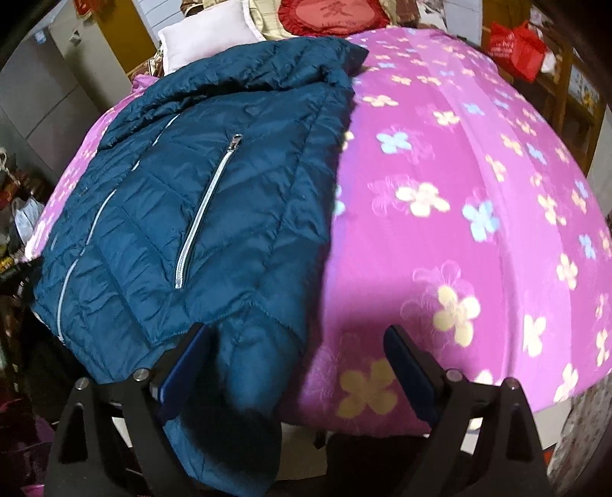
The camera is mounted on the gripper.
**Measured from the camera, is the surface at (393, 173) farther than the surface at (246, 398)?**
yes

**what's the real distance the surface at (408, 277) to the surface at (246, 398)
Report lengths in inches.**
They're about 4.9 inches apart.

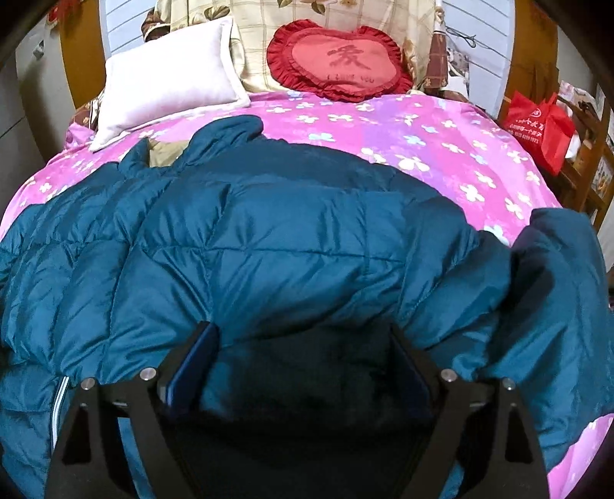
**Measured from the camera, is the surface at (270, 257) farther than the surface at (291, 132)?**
no

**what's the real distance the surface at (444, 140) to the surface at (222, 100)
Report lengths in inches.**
They're about 19.6 inches apart.

